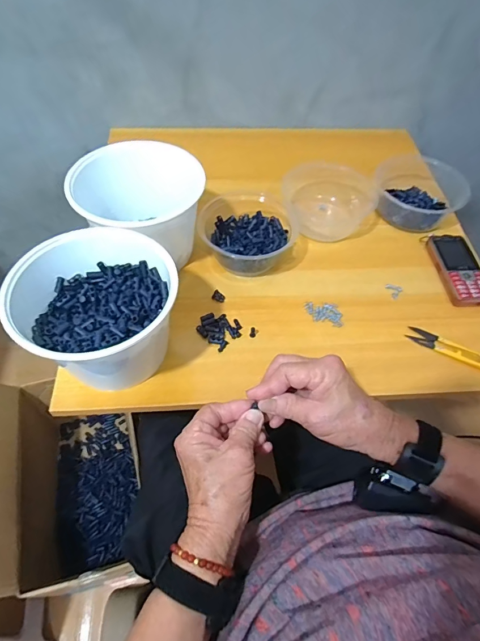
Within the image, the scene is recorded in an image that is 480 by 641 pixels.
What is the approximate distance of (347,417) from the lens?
0.333 meters

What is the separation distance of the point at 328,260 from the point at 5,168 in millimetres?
716

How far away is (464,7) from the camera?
676 mm

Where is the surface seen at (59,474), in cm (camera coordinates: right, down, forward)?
(-41.0, 35.1, 83.6)

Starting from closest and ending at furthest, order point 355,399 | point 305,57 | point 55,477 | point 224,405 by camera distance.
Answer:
point 355,399 → point 224,405 → point 305,57 → point 55,477

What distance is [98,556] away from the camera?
0.723m

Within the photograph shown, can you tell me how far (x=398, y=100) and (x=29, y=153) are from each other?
0.759 m

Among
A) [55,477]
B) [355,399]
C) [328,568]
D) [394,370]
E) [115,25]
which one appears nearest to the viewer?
[328,568]

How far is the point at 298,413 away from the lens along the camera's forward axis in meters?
0.352

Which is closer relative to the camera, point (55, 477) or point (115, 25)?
point (115, 25)

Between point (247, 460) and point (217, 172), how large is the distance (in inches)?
23.98

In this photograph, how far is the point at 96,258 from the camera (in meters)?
0.452

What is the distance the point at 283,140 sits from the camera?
0.784m

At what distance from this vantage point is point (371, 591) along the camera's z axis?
9.76 inches

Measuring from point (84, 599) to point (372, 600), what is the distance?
0.728m

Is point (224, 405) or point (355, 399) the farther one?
point (224, 405)

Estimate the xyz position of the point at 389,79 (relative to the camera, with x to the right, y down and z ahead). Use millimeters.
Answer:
(287, -458, 761)

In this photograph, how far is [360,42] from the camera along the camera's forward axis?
0.708 meters

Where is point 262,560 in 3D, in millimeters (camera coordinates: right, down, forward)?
(21, 224, 334)

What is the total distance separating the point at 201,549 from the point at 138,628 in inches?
2.69

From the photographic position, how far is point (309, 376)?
0.349 metres

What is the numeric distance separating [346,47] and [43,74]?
53.5 cm

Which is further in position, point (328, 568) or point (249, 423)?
point (249, 423)
